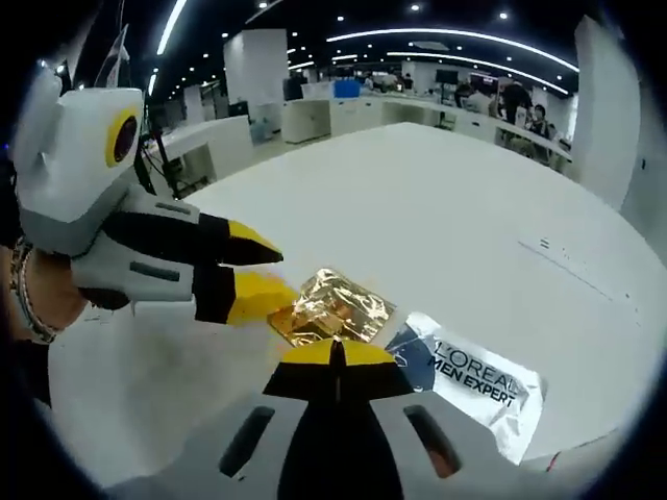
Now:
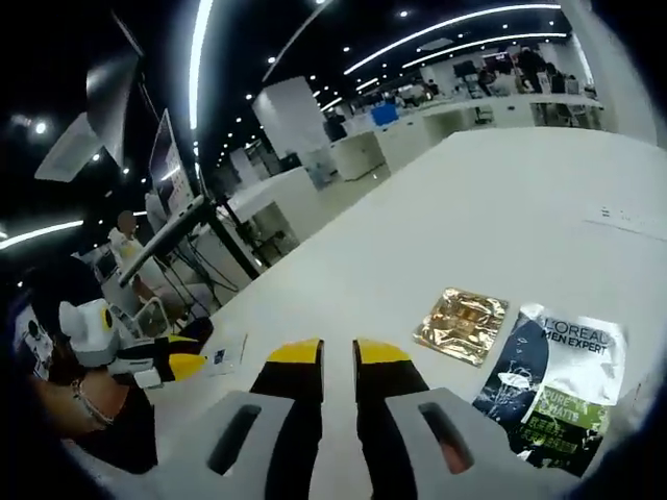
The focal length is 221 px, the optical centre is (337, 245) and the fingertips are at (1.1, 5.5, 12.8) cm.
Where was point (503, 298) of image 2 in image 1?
[391, 300]
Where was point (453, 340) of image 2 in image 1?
[312, 335]
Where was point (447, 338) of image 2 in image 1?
[304, 330]
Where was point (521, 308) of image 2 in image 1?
[409, 319]
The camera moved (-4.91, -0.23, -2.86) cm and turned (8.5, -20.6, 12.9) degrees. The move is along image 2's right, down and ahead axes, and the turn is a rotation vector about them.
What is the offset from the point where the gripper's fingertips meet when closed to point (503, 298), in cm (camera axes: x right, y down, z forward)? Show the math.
Same point in image 1: (391, 300)
Lens distortion: too large to triangulate
Depth ≈ 15.2 cm
Right of the camera ≈ 14.9 cm
Down from the camera ≈ 4.8 cm
From the fingertips = (right, down, depth) - fingertips = (14.9, 4.8, 15.2) - (1.1, 5.5, 12.8) = (13.8, -0.7, 2.4) cm
Between the fingers? no
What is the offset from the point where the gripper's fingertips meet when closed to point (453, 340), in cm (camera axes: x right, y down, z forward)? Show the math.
Same point in image 1: (312, 335)
Lens distortion: too large to triangulate
Depth ≈ 14.9 cm
Right of the camera ≈ 9.4 cm
Down from the camera ≈ 7.7 cm
From the fingertips = (right, down, depth) - fingertips = (9.4, 7.7, 14.9) - (1.1, 5.5, 12.8) = (8.3, 2.2, 2.1) cm
Between the fingers? no
